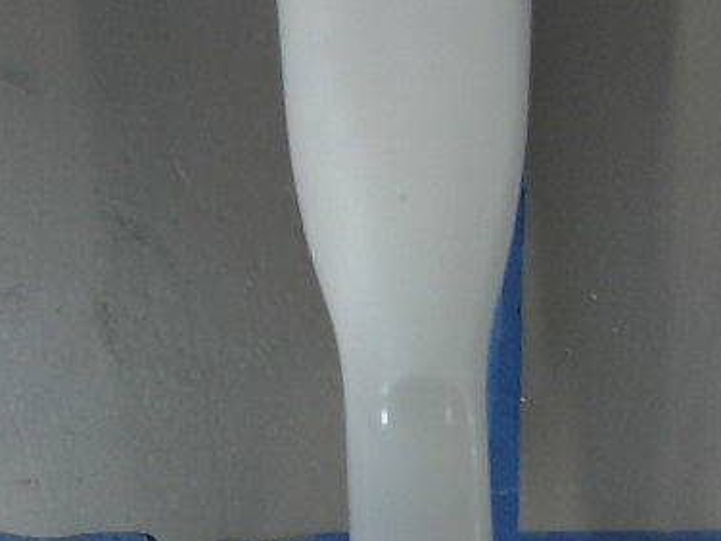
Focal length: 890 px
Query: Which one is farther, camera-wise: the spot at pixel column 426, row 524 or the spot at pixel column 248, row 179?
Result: the spot at pixel column 248, row 179
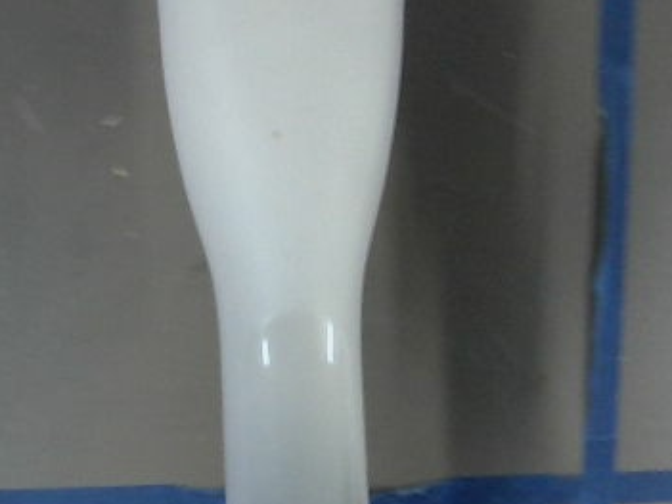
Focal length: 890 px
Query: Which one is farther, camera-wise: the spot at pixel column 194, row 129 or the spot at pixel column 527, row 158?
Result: the spot at pixel column 527, row 158
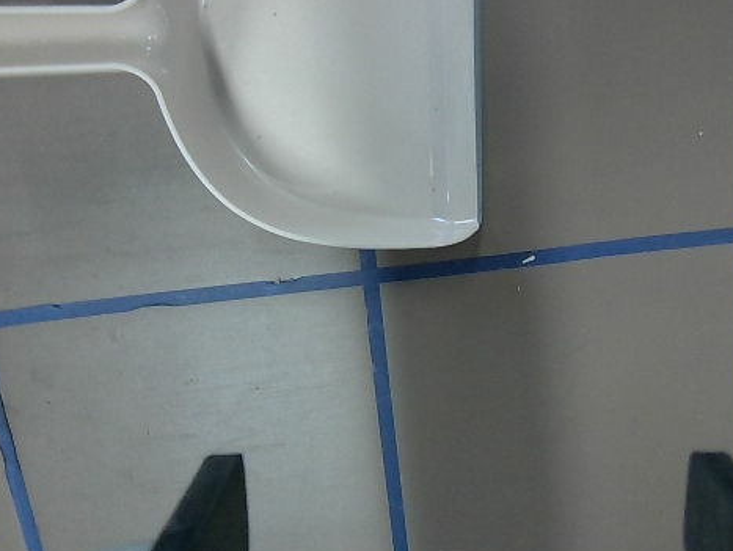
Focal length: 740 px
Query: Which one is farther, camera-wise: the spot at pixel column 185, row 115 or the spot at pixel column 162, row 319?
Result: the spot at pixel column 162, row 319
